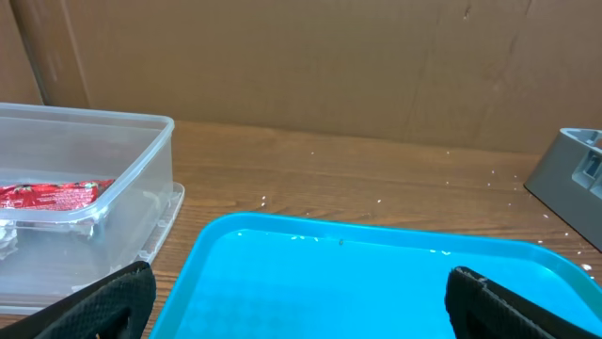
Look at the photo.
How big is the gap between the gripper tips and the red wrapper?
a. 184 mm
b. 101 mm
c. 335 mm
c

